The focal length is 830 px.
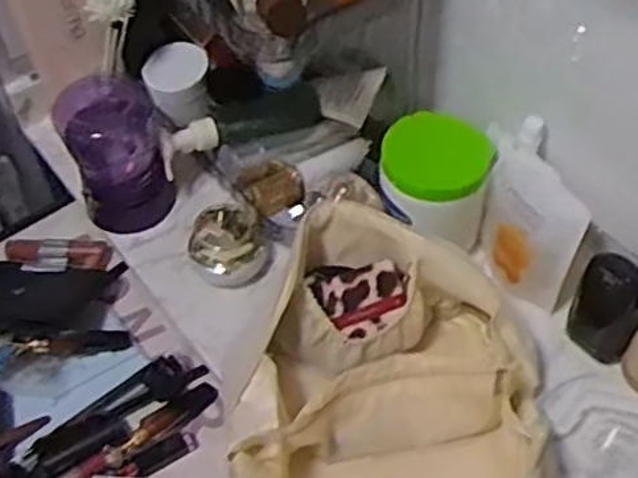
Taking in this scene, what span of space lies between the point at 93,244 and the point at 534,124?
43.0cm

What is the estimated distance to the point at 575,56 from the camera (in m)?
0.60

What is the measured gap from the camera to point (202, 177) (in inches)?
32.04

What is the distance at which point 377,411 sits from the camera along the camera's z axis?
25.08 inches

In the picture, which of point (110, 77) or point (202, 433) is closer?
point (202, 433)

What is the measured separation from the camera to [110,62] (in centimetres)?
79.3

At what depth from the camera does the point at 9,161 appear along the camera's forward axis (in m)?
1.54

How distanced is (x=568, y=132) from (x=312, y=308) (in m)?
0.24

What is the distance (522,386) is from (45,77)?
54.3cm

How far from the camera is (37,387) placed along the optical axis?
70.7 cm

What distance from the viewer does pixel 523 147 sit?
66.1 cm

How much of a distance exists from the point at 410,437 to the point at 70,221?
40.1 cm

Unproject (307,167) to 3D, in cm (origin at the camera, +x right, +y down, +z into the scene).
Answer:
(-1.1, -6.7, 77.2)

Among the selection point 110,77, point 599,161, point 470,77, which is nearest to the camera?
point 599,161

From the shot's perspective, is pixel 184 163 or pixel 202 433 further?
pixel 184 163

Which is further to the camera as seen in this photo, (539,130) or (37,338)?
(37,338)

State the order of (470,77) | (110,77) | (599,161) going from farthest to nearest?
(110,77)
(470,77)
(599,161)

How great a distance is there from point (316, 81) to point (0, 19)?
31.1cm

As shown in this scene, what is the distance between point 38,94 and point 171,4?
0.536 ft

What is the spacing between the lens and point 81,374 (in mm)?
719

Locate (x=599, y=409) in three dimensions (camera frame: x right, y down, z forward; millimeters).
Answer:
(221, 135, 668)

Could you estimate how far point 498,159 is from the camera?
26.81 inches

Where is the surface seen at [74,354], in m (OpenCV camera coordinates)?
(-0.217, 0.103, 0.728)
